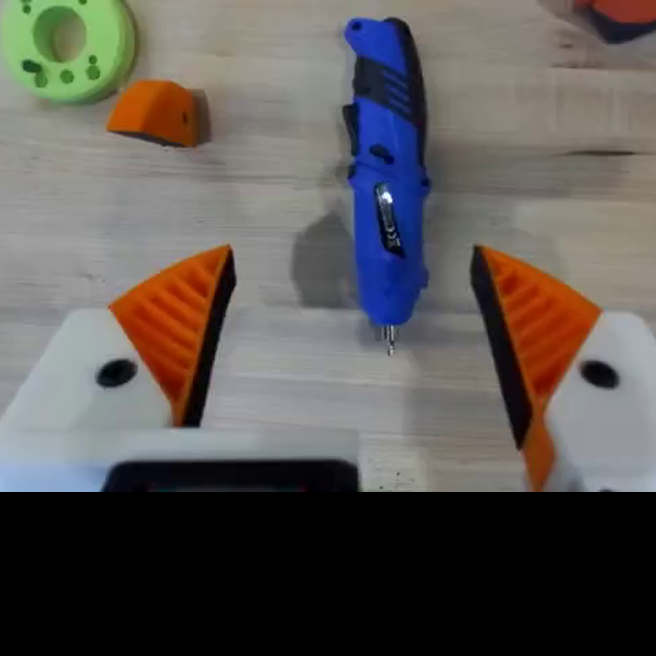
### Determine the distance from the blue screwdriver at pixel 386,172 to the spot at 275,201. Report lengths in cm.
9.1

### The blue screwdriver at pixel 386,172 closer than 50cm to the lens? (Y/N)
Y.

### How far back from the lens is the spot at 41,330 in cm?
39.4

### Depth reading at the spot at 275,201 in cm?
36.8

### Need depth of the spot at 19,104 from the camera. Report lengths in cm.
37.5

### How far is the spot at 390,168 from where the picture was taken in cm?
31.8

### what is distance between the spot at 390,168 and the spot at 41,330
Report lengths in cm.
29.3

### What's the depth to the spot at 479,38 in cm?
34.3

